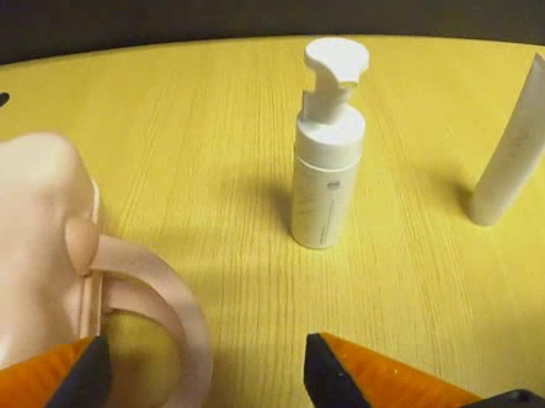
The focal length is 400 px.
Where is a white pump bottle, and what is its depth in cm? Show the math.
Pixel: (331, 124)
Edges: (295, 140), (361, 146)
Size in pixels = √((361 − 295)² + (146 − 140)²) = 66 px
Physical size ≈ 4.1 cm
Depth = focal length × physical size ÷ size in pixels = 400 × 4.1 ÷ 66 = 24.8 cm
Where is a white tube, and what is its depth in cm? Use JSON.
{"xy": [544, 100], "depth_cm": 19.5}
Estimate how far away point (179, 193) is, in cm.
37.8
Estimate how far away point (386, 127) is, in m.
0.409
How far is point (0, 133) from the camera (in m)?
0.496
